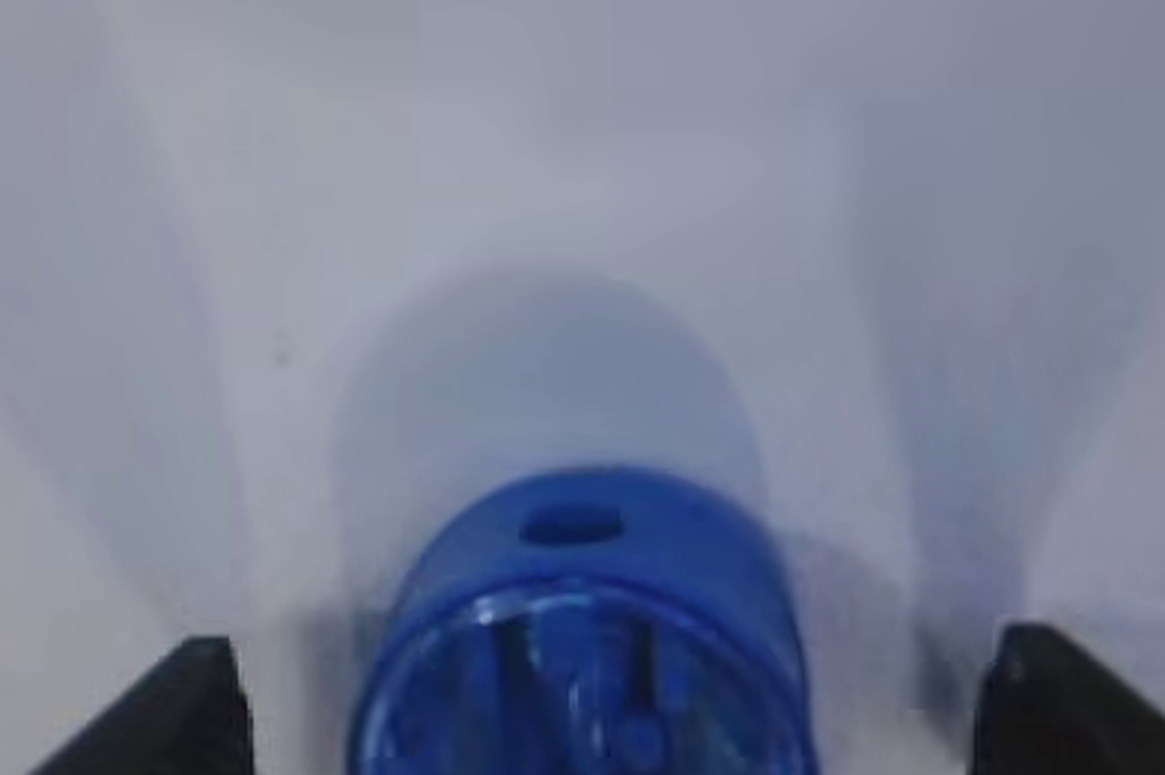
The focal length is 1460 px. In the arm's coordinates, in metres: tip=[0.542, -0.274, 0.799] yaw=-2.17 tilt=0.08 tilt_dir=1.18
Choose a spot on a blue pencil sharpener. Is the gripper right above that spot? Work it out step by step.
Blue pencil sharpener: at (582, 758)
Going straight down, the gripper lands at: (602, 673)
Error right in the image ≈ 0.000 m
Error up in the image ≈ 0.000 m
Image right, in the arm's axes = (cos(yaw), sin(yaw)) = (cos(-2.17), sin(-2.17)) = (-0.564, -0.826)
Image up, in the arm's axes = (-sin(yaw), cos(yaw)) = (0.826, -0.564)
Move = error right × image right + error up × image up = 0.000 × (-0.564, -0.826) + 0.000 × (0.826, -0.564) = (0.000, 0.000) m
Target = tip + move = (0.542, -0.274) + (0.000, 0.000) = (0.542, -0.274) m
Distance to move = √(0.000² + 0.000²) = 0.000 m
Lined up (within 0.02 m)? 0.000 < 0.02, so yes
